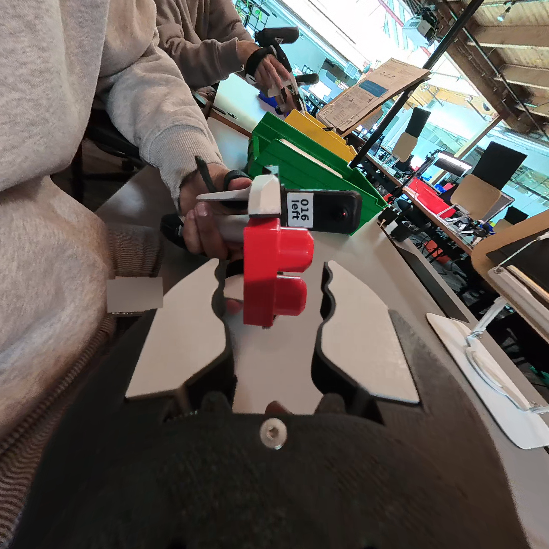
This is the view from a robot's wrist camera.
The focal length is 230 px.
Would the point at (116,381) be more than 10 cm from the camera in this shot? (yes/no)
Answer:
no
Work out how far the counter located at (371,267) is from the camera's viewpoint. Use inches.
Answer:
Maybe 19.5 in.
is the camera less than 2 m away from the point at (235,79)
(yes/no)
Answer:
yes
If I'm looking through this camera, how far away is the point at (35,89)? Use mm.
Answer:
Close to 133 mm.
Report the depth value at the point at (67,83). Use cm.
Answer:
Estimated at 16.4 cm.
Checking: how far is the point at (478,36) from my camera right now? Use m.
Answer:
Somewhere near 4.618 m.
